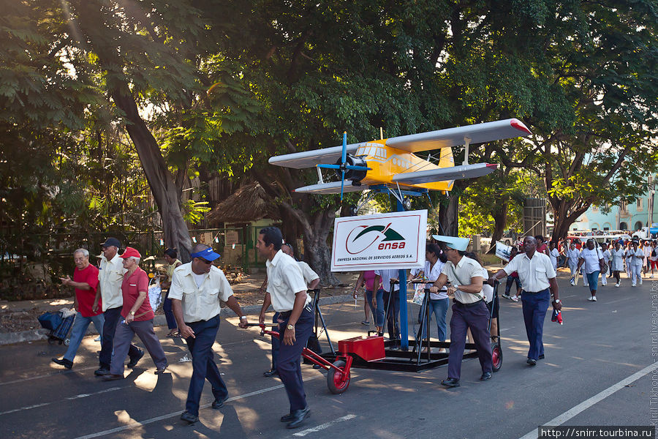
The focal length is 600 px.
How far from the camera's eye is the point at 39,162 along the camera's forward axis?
50.1 ft

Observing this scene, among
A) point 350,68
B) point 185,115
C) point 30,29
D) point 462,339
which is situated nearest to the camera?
point 462,339

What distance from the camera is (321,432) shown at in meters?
5.68

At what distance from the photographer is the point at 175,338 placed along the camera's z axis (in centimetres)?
1139

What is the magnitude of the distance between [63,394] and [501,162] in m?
23.1

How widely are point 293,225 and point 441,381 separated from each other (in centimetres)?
1865

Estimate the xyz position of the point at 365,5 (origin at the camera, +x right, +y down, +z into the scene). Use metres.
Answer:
(1.06, -6.15, 17.33)

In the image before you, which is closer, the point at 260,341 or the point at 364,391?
the point at 364,391

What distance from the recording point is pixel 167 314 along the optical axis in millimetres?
11523

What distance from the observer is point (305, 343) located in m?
6.04

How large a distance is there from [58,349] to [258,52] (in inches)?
391

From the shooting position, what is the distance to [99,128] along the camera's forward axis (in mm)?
14312

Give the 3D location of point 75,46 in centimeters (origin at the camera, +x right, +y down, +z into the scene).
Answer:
(-520, -355, 1236)

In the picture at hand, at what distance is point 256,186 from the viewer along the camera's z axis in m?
28.4

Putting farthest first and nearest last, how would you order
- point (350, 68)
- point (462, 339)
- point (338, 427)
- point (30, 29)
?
point (350, 68), point (30, 29), point (462, 339), point (338, 427)

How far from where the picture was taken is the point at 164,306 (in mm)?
11664

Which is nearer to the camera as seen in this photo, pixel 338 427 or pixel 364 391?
pixel 338 427

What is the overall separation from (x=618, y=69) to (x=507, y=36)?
498 cm

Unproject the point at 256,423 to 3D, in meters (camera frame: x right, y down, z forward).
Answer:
(-0.73, 2.04, 6.05)

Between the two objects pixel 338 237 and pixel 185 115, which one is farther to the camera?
pixel 185 115

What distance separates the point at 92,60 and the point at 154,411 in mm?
10005

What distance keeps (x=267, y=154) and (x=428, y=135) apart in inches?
386

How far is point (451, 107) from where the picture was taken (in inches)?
764
